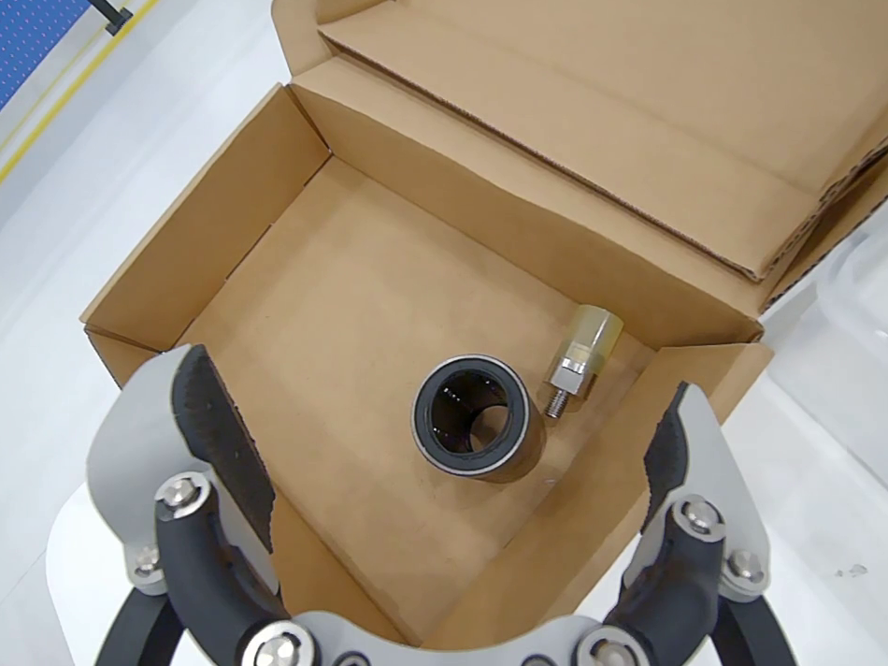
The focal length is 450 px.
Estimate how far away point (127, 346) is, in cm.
30.0
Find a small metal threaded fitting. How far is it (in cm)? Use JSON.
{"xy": [579, 360], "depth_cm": 22.3}
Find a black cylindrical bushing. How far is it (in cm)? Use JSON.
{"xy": [470, 420], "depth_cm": 24.0}
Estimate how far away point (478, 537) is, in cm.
23.5
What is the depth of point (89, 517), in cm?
31.7
